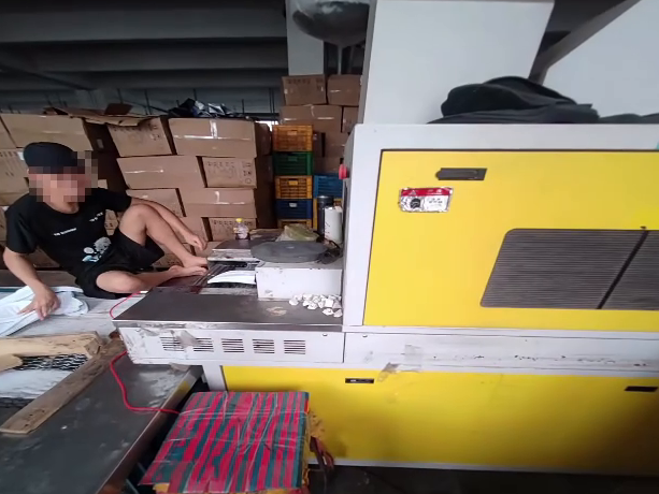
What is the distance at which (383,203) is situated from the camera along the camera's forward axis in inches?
28.72

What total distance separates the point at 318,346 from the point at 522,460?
104.5 cm

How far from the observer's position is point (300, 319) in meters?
0.868

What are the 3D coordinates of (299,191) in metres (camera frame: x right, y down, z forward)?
(-0.318, -0.739, 3.803)

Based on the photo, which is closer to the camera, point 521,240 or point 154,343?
point 521,240

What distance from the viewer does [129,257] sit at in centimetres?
166.4

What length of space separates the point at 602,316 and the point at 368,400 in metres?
0.686

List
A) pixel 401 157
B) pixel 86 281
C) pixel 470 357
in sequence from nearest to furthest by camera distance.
1. pixel 401 157
2. pixel 470 357
3. pixel 86 281

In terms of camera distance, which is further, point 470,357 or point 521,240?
point 470,357

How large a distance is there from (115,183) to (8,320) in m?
2.181

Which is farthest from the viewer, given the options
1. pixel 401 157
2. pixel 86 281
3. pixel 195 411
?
pixel 86 281

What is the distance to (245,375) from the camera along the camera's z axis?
92.2 cm

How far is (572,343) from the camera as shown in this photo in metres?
0.852

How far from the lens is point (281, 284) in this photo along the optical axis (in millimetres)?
983

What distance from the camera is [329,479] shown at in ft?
3.601

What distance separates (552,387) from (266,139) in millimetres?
3354

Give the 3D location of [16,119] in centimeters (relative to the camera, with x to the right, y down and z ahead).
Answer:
(-228.1, -119.9, 270.5)

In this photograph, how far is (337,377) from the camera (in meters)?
0.917

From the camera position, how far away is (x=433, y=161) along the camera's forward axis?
2.228 feet

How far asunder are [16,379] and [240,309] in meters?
0.733

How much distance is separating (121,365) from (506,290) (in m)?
1.135

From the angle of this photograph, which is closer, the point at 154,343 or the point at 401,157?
the point at 401,157

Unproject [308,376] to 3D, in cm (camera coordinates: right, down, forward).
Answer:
(-6.2, 50.4, 92.3)
